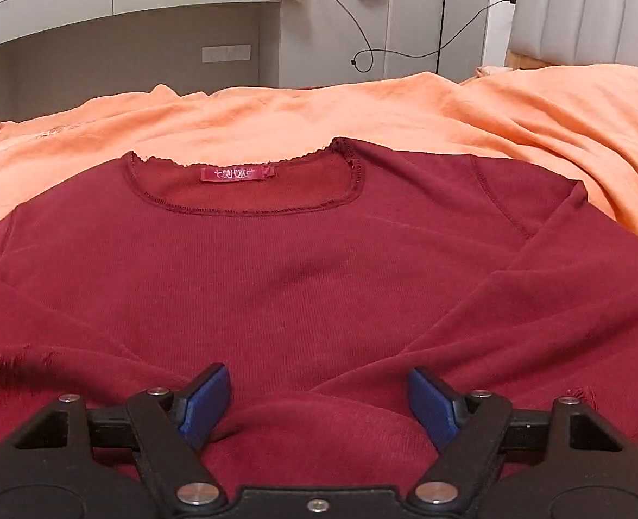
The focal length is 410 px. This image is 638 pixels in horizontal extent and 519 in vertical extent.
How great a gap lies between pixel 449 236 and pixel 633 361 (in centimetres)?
12.8

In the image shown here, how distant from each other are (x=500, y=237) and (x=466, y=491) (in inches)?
8.57

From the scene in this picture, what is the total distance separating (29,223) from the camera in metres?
0.23

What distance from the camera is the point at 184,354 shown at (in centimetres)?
15.3

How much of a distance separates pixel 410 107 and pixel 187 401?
482 mm

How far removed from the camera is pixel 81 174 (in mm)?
282

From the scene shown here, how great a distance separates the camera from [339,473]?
11.0 cm

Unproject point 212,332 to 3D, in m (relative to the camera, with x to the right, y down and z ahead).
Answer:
(-0.045, 0.030, 0.165)

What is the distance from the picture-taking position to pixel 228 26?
5.926 feet

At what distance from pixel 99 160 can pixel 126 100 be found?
0.71 m

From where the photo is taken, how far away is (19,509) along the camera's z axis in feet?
0.15

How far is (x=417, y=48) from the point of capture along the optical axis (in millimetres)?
1621

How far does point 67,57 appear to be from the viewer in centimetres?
157.9

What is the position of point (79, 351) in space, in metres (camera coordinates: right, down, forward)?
(-0.096, 0.036, 0.141)

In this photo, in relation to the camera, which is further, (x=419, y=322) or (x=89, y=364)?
(x=419, y=322)

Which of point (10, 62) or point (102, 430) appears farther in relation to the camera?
point (10, 62)

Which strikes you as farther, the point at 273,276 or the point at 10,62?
the point at 10,62

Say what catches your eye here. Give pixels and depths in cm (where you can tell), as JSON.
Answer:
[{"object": "hanging cable", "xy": [367, 50]}, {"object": "dark red long-sleeved shirt", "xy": [291, 274], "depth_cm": 20.1}, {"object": "orange bedspread", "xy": [557, 120], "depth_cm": 42.9}]
